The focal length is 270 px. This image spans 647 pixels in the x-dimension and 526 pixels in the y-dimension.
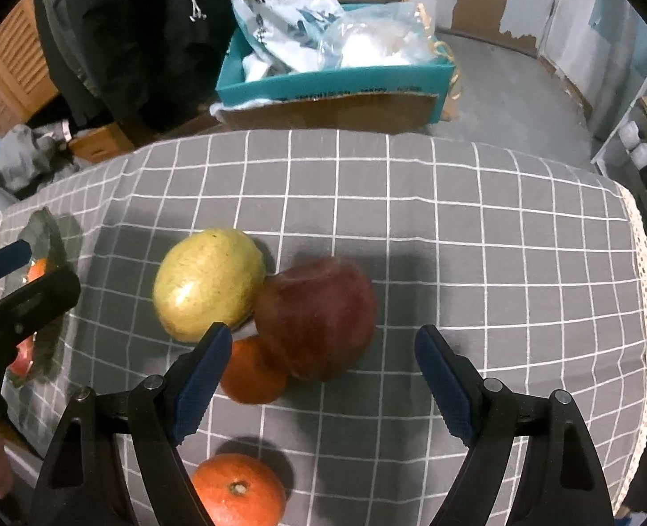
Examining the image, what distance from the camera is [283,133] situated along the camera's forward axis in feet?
0.71

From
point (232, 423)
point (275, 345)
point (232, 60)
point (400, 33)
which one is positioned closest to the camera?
point (275, 345)

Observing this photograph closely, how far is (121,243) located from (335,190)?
20.3 centimetres

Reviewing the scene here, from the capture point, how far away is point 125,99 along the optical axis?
14.40 inches

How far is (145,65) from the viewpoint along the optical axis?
1.167 feet

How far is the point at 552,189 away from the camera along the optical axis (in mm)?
179

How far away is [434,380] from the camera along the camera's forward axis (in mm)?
89

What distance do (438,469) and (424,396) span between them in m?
0.06

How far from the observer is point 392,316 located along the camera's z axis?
0.19 m

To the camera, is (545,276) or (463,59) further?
(463,59)

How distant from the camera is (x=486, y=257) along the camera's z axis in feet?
0.62

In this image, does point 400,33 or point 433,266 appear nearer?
point 433,266

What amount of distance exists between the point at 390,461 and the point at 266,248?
0.18m

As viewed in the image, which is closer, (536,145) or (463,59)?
(536,145)

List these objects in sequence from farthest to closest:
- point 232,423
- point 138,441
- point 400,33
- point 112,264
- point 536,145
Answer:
point 536,145 → point 400,33 → point 112,264 → point 232,423 → point 138,441

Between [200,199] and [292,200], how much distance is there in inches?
3.41

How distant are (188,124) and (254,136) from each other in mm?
556

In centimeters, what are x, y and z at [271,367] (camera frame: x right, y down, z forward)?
(-3.0, 6.1, 14.9)

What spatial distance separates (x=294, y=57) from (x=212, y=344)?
0.42 metres

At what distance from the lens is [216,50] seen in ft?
1.25

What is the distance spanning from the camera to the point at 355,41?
1.026 feet

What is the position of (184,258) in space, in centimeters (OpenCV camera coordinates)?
(-7.7, -0.2, 13.9)

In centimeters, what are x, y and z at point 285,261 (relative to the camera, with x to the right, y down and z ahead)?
(-2.8, -0.1, 20.6)
